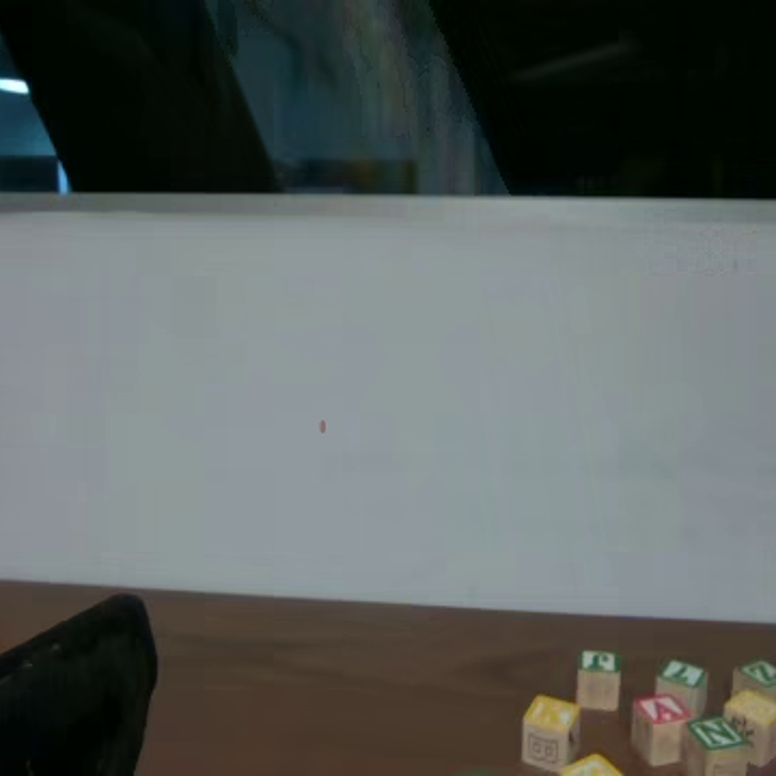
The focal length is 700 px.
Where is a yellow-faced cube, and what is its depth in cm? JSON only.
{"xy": [555, 718], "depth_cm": 44.4}
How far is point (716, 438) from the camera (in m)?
0.62
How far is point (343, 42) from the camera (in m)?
0.66
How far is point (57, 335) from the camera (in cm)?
64.7
